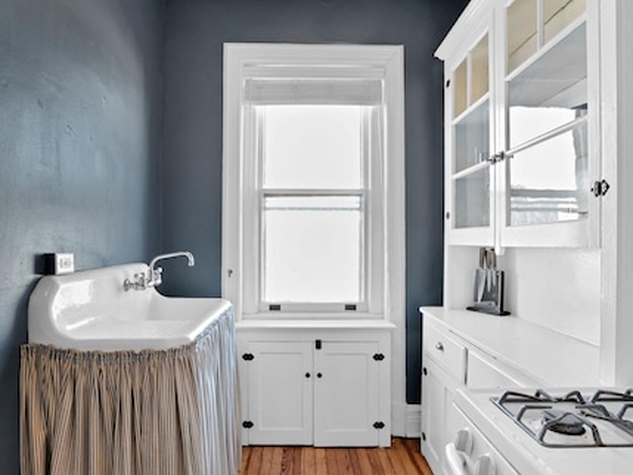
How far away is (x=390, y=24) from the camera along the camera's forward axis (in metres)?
2.99

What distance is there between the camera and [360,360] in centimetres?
271

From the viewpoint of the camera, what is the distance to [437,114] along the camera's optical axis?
298cm

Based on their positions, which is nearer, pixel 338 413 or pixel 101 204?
pixel 101 204

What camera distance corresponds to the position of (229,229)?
116 inches

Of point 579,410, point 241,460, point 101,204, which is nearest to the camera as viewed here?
point 579,410

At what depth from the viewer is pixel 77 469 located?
1.41 metres

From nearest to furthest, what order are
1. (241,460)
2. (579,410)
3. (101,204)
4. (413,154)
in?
(579,410), (101,204), (241,460), (413,154)

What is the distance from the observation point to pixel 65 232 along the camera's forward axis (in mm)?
1726

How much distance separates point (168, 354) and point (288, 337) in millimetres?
1305

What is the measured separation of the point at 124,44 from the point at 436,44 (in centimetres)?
181

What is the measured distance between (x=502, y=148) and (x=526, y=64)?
0.35 metres

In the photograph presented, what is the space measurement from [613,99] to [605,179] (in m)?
0.21

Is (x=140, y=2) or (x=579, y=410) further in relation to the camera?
(x=140, y=2)

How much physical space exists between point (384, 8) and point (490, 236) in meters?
1.69

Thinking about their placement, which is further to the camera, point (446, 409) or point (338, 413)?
point (338, 413)

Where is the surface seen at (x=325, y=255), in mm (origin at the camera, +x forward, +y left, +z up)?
(3049, -55, -121)

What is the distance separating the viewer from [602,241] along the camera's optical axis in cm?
134

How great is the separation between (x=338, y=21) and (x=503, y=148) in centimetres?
150

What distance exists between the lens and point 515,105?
6.44 feet

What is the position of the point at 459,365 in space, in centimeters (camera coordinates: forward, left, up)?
(207, -62, -56)

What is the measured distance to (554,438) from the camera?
861mm

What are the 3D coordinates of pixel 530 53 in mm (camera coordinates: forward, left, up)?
(1824, -804, 689)
